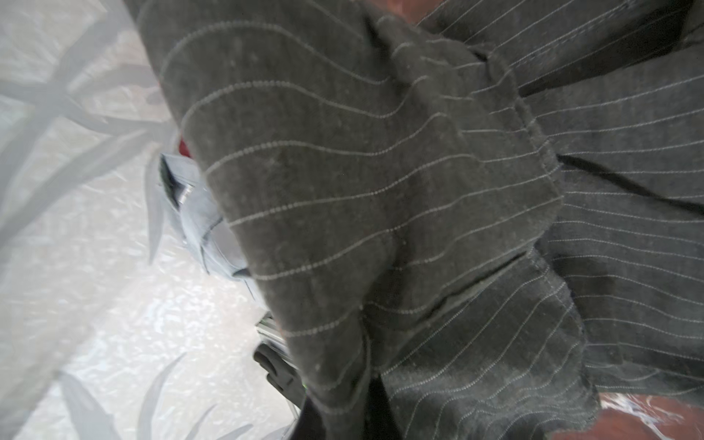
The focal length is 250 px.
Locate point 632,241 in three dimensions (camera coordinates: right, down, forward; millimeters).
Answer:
(146, 11, 127)

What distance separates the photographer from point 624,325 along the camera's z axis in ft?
0.455

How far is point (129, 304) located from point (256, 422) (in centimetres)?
37.3

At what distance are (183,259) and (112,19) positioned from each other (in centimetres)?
33.7

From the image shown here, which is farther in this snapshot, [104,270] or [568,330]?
[104,270]

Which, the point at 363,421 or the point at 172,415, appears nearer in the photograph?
the point at 363,421

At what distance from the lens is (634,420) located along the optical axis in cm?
18.0

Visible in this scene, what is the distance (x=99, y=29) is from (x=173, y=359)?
0.470 m

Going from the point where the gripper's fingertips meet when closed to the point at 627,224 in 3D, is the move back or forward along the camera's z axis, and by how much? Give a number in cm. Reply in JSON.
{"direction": "forward", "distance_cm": 3.2}

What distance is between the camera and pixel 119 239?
1.172ft

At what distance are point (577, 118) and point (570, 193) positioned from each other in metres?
0.037

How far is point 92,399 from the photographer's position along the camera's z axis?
341mm

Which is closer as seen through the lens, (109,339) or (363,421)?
(363,421)

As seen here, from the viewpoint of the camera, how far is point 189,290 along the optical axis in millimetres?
432

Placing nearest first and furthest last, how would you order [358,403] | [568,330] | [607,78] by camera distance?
[358,403] → [607,78] → [568,330]

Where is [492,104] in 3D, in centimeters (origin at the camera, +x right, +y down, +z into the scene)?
(7.5, -5.7, 13.1)

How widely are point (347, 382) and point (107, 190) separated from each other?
0.446 meters

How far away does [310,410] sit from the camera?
64mm

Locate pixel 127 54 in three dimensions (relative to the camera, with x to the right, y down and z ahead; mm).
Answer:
(-323, -223, 356)

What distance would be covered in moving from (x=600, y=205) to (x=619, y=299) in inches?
2.14

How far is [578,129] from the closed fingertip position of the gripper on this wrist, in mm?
151

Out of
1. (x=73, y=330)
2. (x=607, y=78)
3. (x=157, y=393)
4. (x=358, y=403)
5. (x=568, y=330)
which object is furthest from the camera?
(x=157, y=393)

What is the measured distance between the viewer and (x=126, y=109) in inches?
14.09

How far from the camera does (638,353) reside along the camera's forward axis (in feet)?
0.448

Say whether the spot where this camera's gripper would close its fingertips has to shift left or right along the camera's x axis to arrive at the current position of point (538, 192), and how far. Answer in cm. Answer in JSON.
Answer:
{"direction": "right", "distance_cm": 9.6}

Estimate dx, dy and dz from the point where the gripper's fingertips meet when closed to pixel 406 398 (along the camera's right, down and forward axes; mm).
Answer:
(26, 24, 17)

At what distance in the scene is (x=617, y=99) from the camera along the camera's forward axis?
113 millimetres
